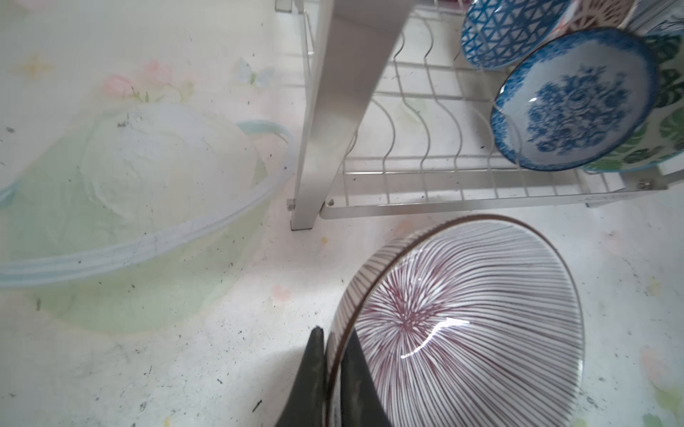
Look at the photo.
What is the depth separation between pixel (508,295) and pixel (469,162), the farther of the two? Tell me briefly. Just about 17.9 cm.
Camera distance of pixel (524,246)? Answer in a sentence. It's roughly 10.0 cm from the lens.
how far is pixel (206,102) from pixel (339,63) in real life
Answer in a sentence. That's roughly 23.5 cm.
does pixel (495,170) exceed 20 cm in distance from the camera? Yes
